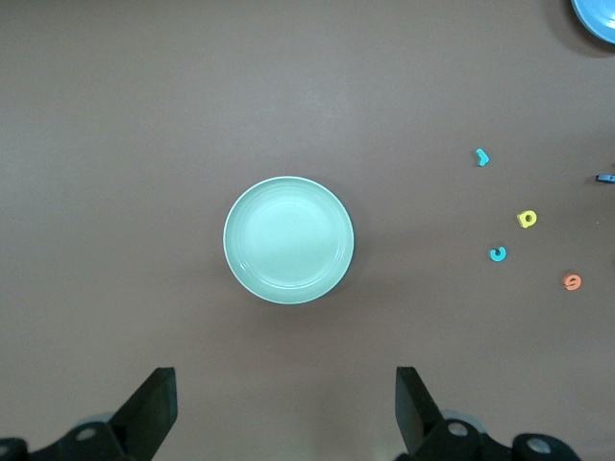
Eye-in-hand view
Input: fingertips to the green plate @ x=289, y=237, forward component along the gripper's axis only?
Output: Estimated 42.2 centimetres.
